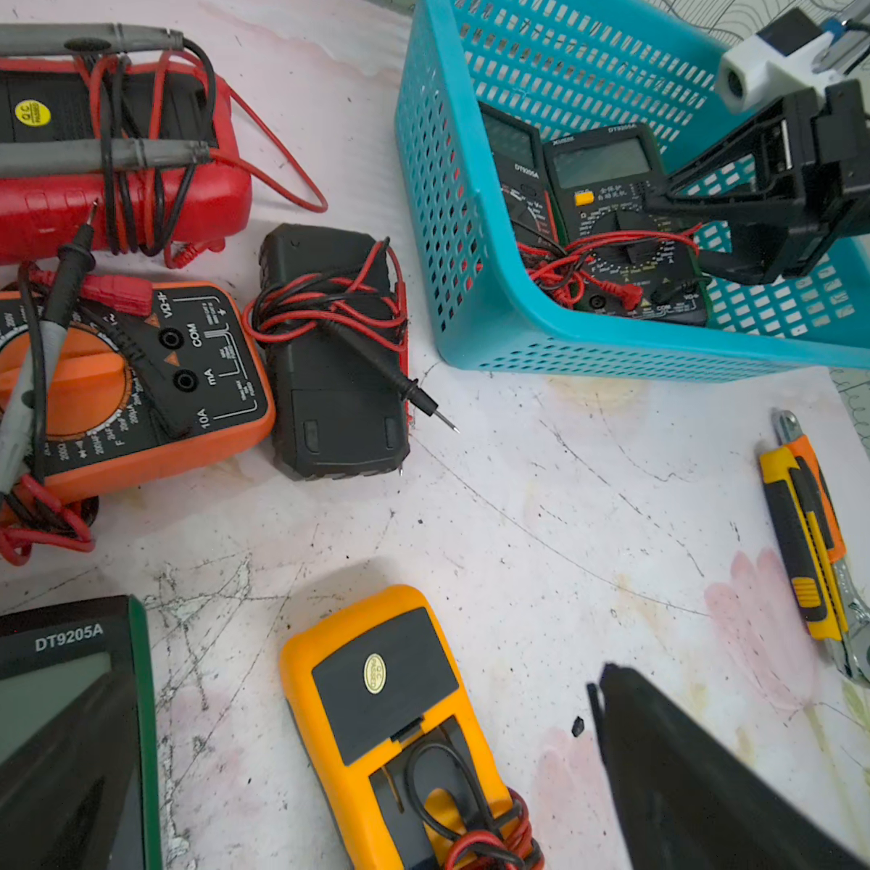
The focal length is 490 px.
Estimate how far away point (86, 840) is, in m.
0.080
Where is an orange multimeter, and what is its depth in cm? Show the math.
Position in the image: (371, 678)
Endpoints: (326, 792), (476, 721)
Size in pixels = sqrt((476 - 326)^2 + (792 - 721)^2) = 166 px
Actual size: about 6.5 cm
Depth = focal length * actual size / size in pixels = 490 * 6.5 / 166 = 19.2 cm
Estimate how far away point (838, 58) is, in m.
0.327
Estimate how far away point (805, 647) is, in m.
0.353
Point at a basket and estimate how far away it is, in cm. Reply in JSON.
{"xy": [578, 64], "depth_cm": 36.7}
